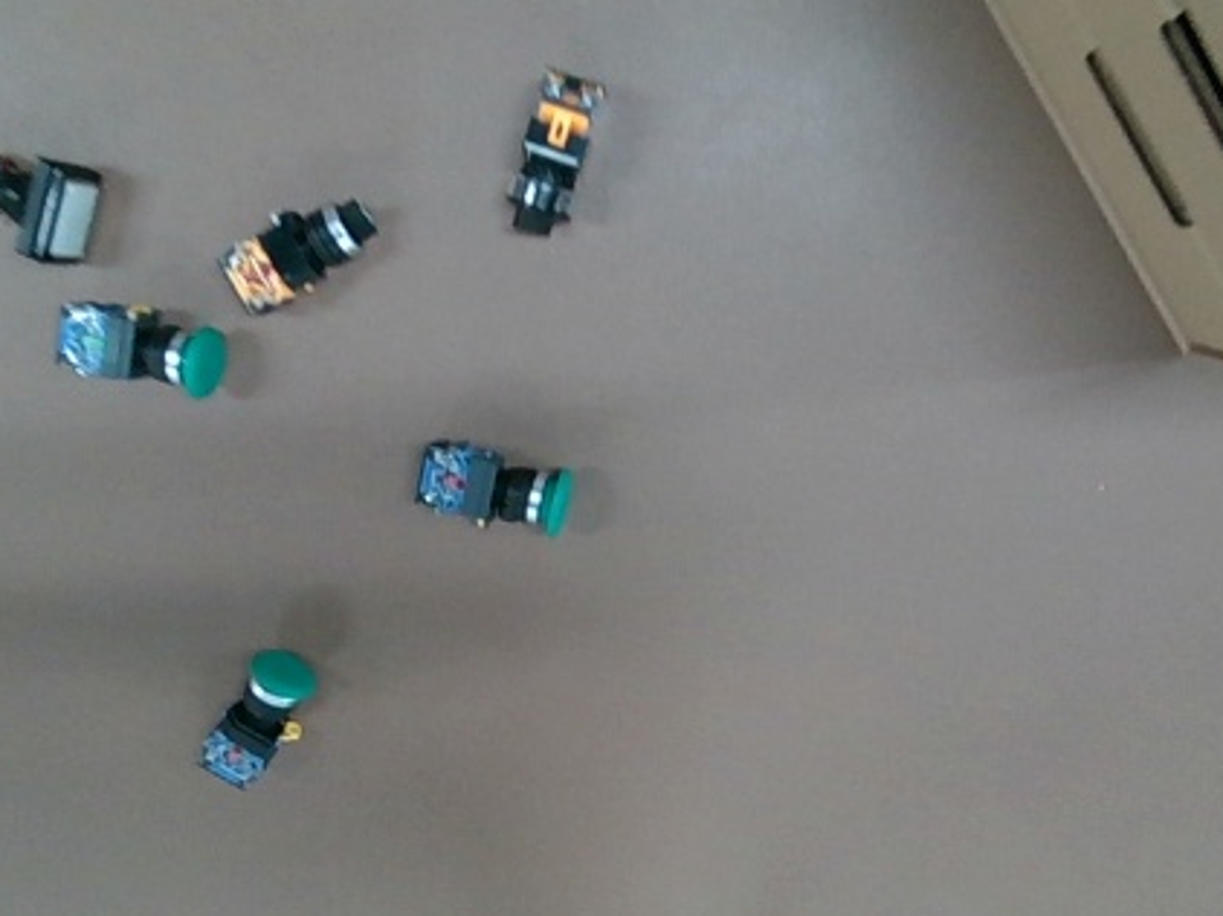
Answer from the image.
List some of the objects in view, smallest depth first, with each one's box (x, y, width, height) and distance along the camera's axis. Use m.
small toy robot: [507, 70, 99, 165], 0.538 m
small toy robot: [220, 200, 157, 116], 0.567 m
small toy robot: [58, 301, 171, 99], 0.576 m
small toy robot: [417, 441, 157, 95], 0.591 m
small toy robot: [200, 649, 119, 139], 0.635 m

